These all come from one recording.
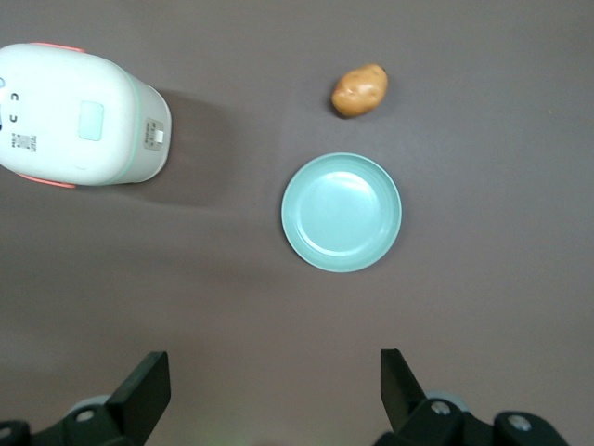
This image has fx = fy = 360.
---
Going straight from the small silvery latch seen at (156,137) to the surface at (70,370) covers four hundred eighty millimetres.
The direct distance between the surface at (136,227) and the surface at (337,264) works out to three hundred fifty-seven millimetres.
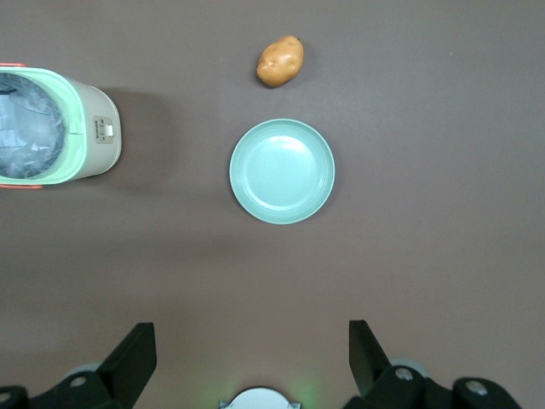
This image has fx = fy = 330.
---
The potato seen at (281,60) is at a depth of five hundred fifty-five millimetres.
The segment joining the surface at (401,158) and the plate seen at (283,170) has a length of two hundred thirty-three millimetres.
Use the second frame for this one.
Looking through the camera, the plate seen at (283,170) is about six hundred thirty-three millimetres away.
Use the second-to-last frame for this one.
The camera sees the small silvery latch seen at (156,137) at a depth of five hundred twenty-three millimetres.
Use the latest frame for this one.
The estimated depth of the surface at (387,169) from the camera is six hundred forty-four millimetres.
